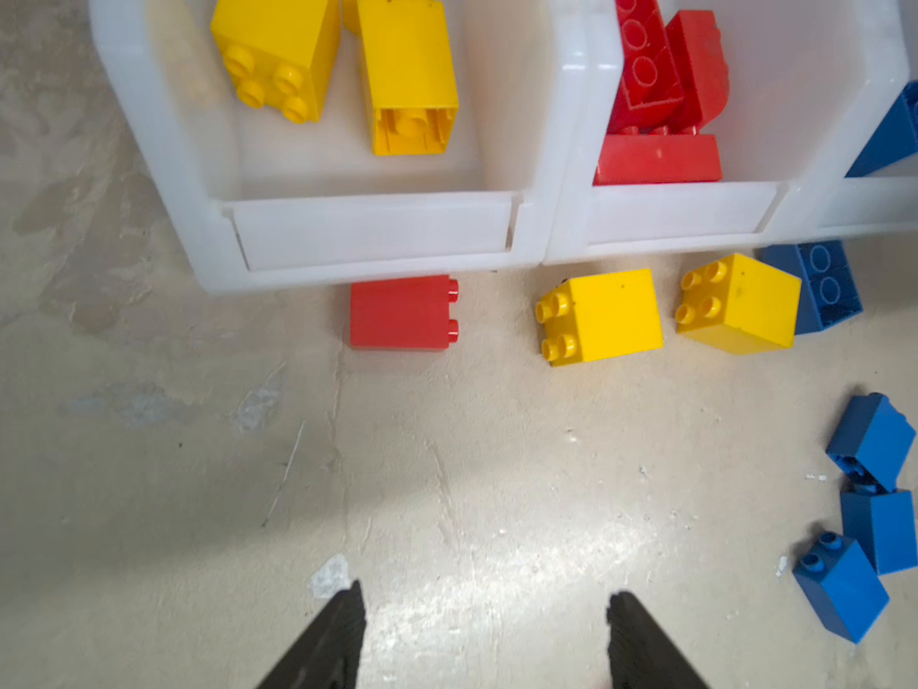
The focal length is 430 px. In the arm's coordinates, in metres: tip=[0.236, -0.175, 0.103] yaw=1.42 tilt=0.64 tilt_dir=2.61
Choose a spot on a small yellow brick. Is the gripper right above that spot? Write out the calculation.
Small yellow brick: at (276, 38)
Spot straight below the gripper: (437, 530)
Error right in the image ≈ -0.061 m
Error up in the image ≈ 0.161 m
Image right, in the arm's axes = (cos(yaw), sin(yaw)) = (cos(1.42), sin(1.42)) = (0.150, 0.989)
Image up, in the arm's axes = (-sin(yaw), cos(yaw)) = (-0.989, 0.150)
Move = error right × image right + error up × image up = -0.061 × (0.150, 0.989) + 0.161 × (-0.989, 0.150) = (-0.168, -0.036) m
Goal = tip + move = (0.236, -0.175) + (-0.168, -0.036) = (0.068, -0.211) m
Distance to move = √((-0.168)² + (-0.036)²) = 0.172 m
Lined up (within 0.02 m)? 0.172 ≥ 0.02, so no
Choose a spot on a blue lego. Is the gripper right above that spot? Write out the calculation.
Blue lego: at (835, 575)
Spot straight below the gripper: (437, 530)
Error right in the image ≈ 0.196 m
Error up in the image ≈ -0.029 m
Image right, in the arm's axes = (cos(yaw), sin(yaw)) = (cos(1.42), sin(1.42)) = (0.150, 0.989)
Image up, in the arm's axes = (-sin(yaw), cos(yaw)) = (-0.989, 0.150)
Move = error right × image right + error up × image up = 0.196 × (0.150, 0.989) + (-0.029) × (-0.989, 0.150) = (0.058, 0.189) m
Goal = tip + move = (0.236, -0.175) + (0.058, 0.189) = (0.294, 0.014) m
Distance to move = √(0.058² + 0.189²) = 0.198 m
Lined up (within 0.02 m)? 0.198 ≥ 0.02, so no
